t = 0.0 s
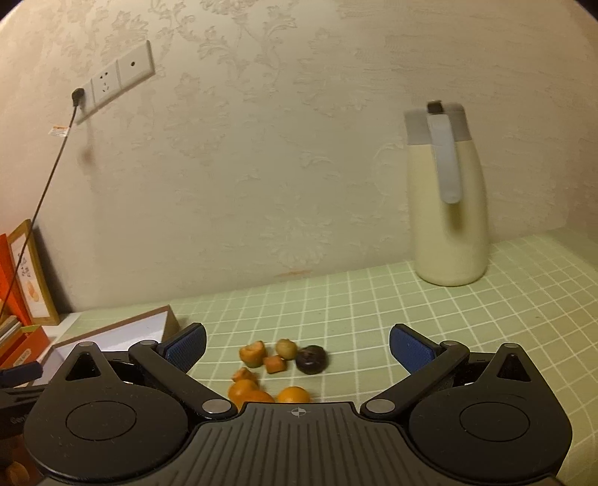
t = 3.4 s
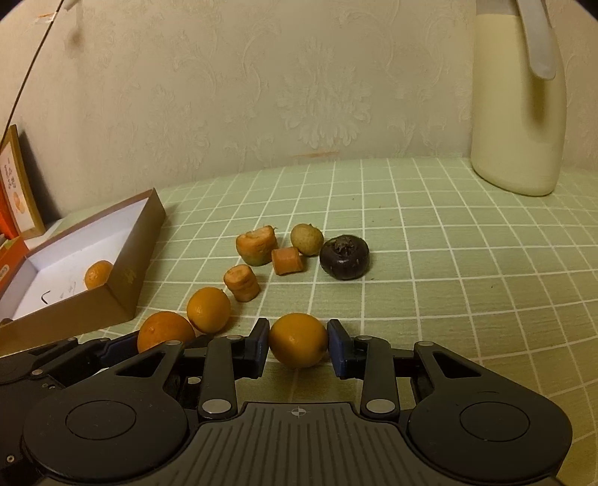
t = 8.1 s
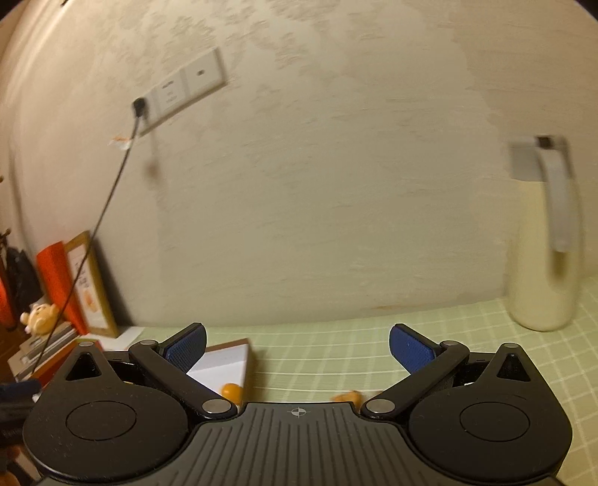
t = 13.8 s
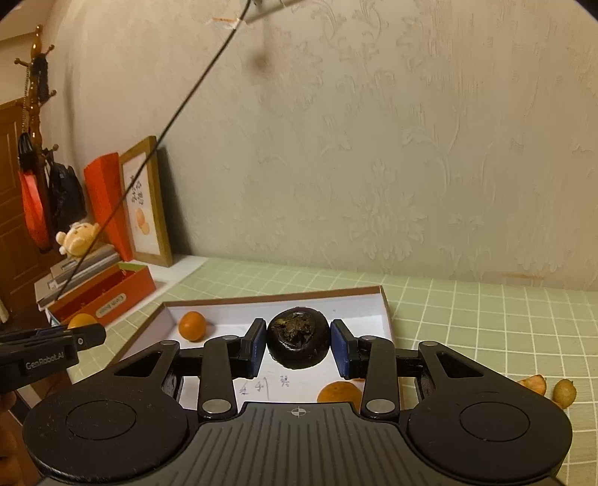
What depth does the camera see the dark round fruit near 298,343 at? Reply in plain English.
The scene depth at the dark round fruit near 298,343 is 4.8 in.
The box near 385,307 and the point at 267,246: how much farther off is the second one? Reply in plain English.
Compared with the box near 385,307, the point at 267,246 is farther from the lens by 11.4 in.
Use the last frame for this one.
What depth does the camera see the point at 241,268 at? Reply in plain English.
Seen from the camera, the point at 241,268 lies at a depth of 22.1 in.
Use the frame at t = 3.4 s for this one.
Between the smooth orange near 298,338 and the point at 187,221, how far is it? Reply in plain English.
The 3D distance between the point at 187,221 and the smooth orange near 298,338 comes to 11.0 in.
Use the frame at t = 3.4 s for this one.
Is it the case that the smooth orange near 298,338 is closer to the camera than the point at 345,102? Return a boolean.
true
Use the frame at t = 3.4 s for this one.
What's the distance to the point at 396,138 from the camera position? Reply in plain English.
The image puts the point at 396,138 at a depth of 14.9 in.
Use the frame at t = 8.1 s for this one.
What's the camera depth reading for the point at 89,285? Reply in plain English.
Seen from the camera, the point at 89,285 lies at a depth of 28.7 in.
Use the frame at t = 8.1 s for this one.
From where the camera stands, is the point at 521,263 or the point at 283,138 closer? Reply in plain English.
When the point at 521,263 and the point at 283,138 are compared by distance to the camera, the closer is the point at 521,263.
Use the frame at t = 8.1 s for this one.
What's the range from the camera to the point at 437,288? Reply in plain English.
The range from the camera to the point at 437,288 is 18.0 in.
